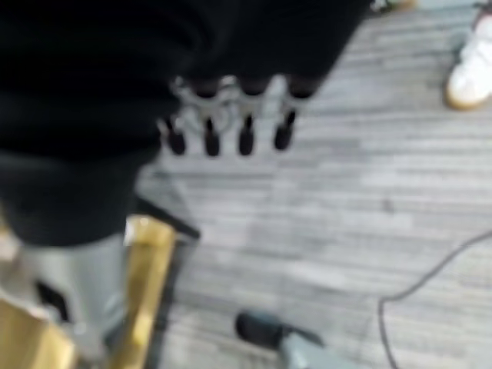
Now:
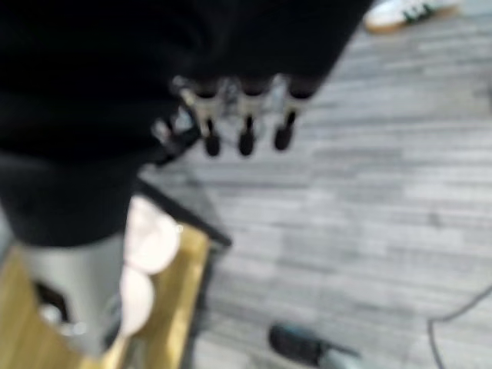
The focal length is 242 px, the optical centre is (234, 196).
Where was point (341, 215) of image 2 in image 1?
[304, 204]
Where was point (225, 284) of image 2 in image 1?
[193, 276]
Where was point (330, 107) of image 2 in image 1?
hidden
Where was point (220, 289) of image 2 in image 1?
[188, 281]
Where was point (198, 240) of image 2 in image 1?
[164, 233]
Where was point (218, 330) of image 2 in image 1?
[186, 322]
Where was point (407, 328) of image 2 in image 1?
[361, 308]
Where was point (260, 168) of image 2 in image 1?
[228, 160]
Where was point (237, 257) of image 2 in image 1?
[205, 248]
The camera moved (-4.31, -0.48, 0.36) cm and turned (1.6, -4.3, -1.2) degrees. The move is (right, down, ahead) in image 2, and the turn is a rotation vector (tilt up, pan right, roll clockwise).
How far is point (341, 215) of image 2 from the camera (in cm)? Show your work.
Same point in image 1: (304, 204)
Lens distortion: small
Corrected for the turn = (304, 204) rotated by (-1.6, 4.3, 1.2) degrees = (324, 213)
Parallax in x = 324 - 341 = -17 px
Pixels from centre = 324 - 234 = 90 px
Depth = (focal length · move right - pixels from centre · move ahead) / parallax = (242 · (-4.31) - 90 · 0.36) / (-17) = (-1043.02 - 32.4) / (-17) = -1075.42 / (-17) = 63.3 cm
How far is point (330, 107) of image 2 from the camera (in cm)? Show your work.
Same point in image 1: hidden, so can't triangulate
Depth by eye ≈ 78.2 cm
